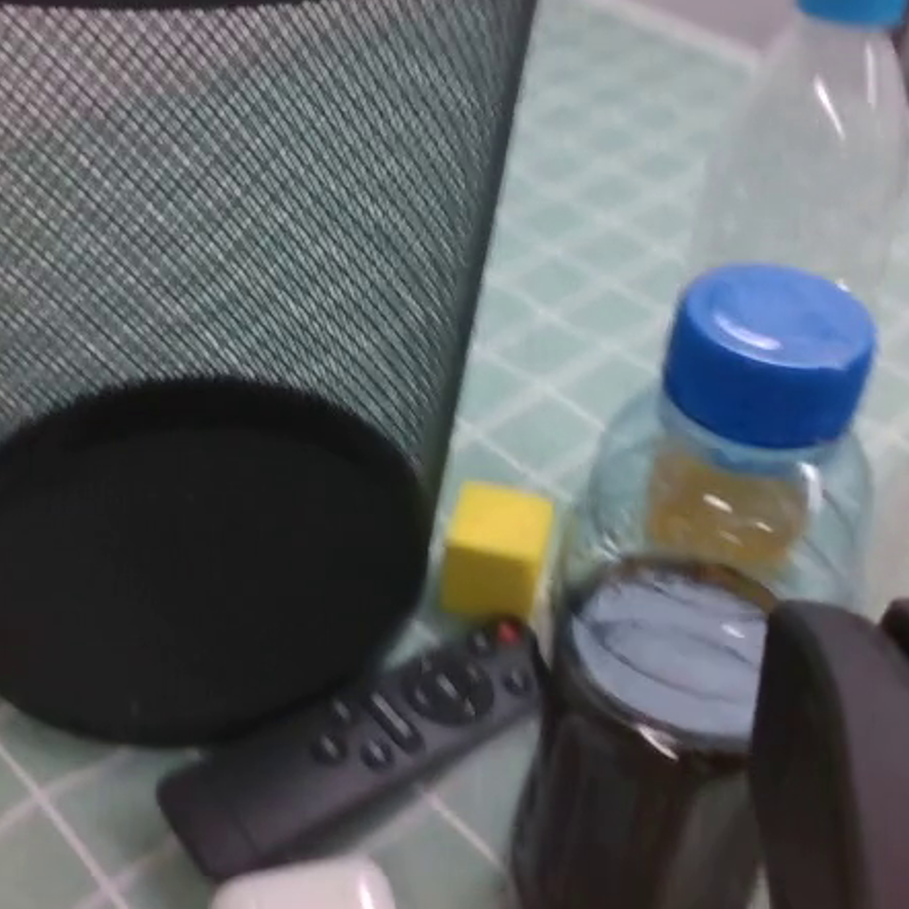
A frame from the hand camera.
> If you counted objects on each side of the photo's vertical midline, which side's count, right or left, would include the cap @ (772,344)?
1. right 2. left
1.
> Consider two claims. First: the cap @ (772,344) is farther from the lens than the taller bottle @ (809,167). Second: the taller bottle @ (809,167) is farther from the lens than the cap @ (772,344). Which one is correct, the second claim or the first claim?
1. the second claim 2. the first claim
1.
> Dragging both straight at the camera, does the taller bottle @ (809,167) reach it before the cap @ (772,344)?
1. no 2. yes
1.
